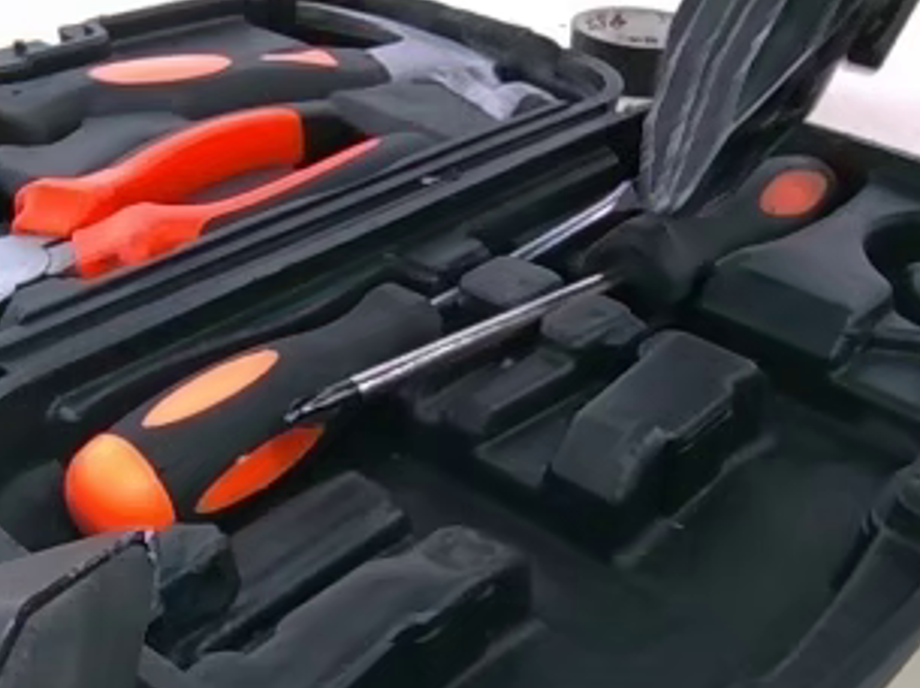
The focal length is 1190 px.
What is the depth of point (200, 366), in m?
0.226
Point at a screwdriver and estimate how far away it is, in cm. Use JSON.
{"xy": [203, 445], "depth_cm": 20.1}
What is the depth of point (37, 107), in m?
0.298
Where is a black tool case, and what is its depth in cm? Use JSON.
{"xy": [586, 583], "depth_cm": 20.0}
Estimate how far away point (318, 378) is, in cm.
21.7
